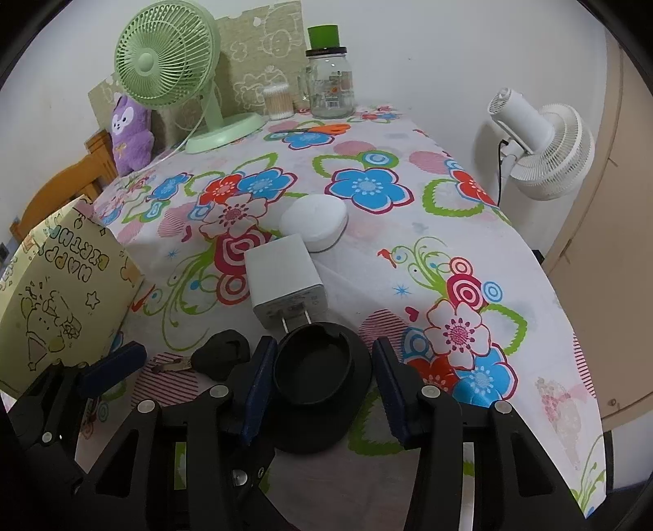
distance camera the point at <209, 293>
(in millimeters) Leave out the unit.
165
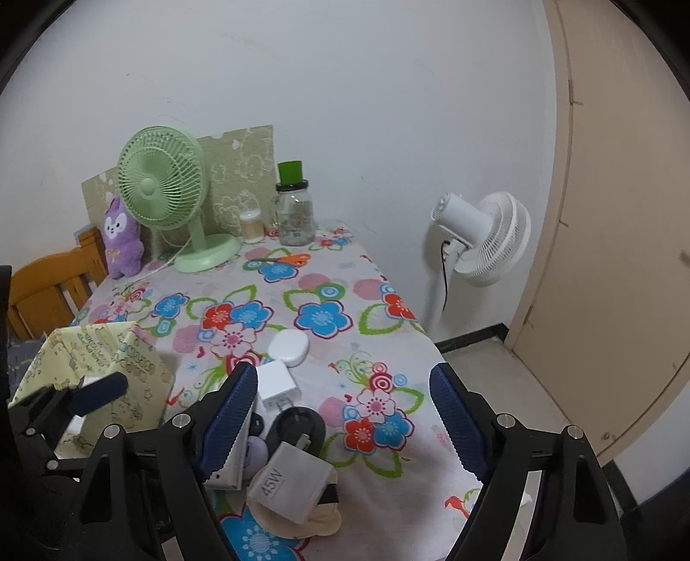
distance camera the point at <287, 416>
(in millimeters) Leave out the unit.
235
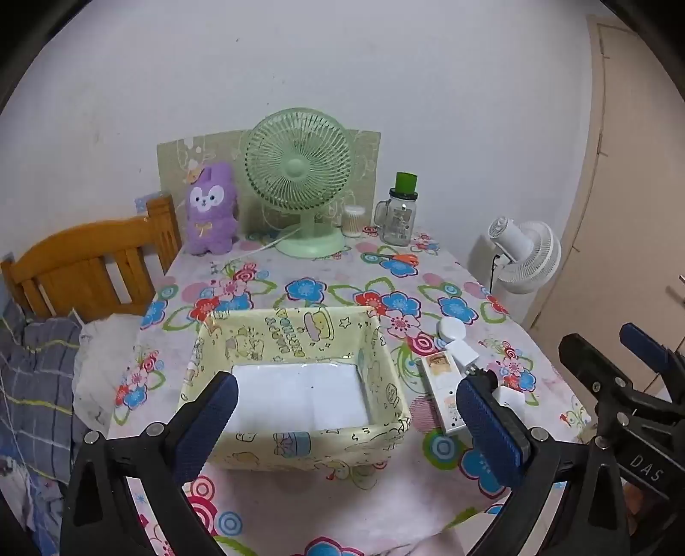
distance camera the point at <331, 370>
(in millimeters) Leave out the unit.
331
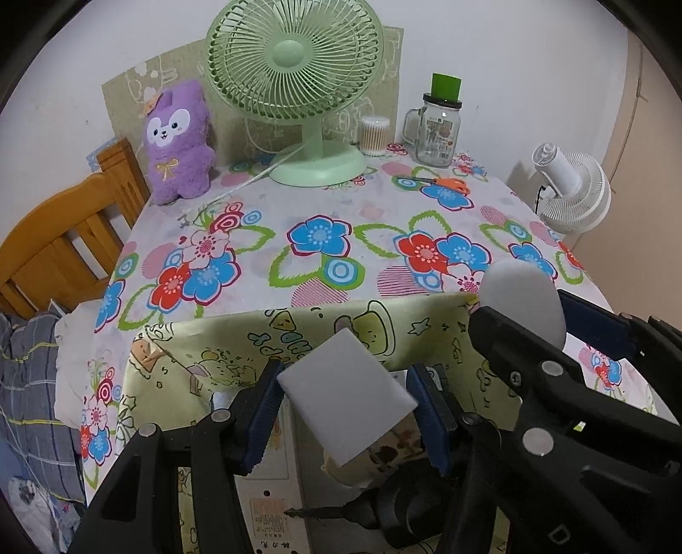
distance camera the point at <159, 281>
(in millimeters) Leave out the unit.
264
